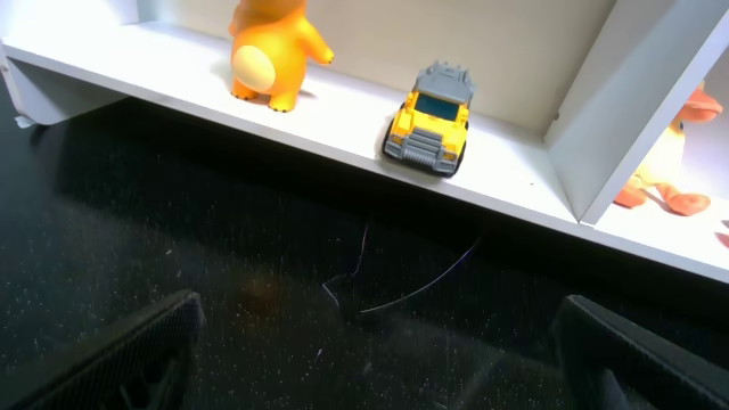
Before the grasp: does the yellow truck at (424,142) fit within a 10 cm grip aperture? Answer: Yes.
